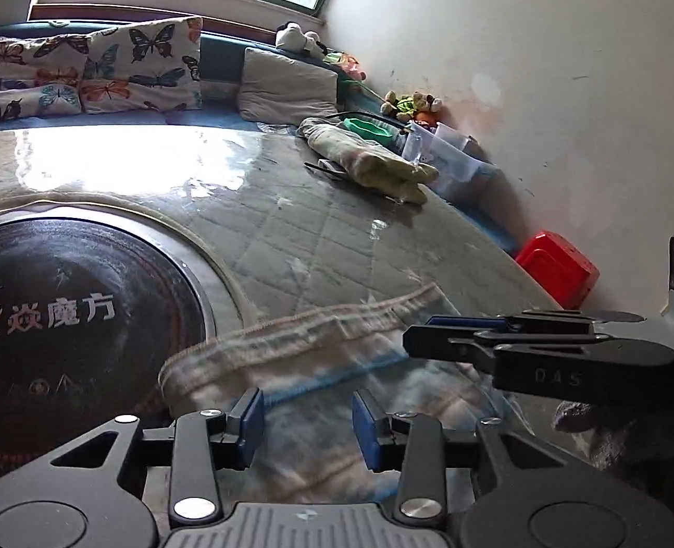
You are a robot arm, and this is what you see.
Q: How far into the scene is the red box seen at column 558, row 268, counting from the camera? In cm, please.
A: That's 133.6 cm.
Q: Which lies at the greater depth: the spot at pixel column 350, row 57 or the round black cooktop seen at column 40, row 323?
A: The spot at pixel column 350, row 57, it's more distant.
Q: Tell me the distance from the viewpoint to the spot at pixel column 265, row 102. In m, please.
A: 1.871 m or so.
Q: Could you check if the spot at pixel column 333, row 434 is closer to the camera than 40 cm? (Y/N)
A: Y
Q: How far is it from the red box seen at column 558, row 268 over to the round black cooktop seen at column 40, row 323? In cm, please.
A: They're about 155.5 cm apart.
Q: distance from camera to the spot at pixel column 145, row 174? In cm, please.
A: Close to 35.9 cm.
